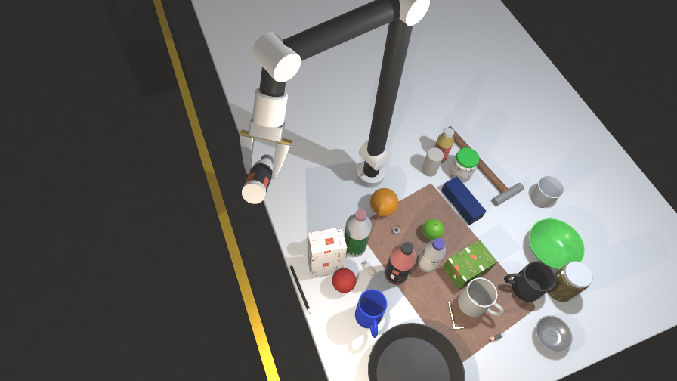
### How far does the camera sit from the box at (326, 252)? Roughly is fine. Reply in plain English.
The box at (326, 252) sits about 119 cm away.

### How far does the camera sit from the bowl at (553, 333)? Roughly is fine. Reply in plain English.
The bowl at (553, 333) sits about 129 cm away.

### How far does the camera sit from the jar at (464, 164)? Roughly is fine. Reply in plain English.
The jar at (464, 164) sits about 144 cm away.

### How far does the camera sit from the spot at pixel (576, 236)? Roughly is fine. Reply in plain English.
The spot at pixel (576, 236) sits about 140 cm away.

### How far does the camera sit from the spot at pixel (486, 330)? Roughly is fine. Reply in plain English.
The spot at pixel (486, 330) sits about 129 cm away.

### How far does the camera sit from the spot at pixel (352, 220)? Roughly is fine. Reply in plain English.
The spot at pixel (352, 220) sits about 125 cm away.

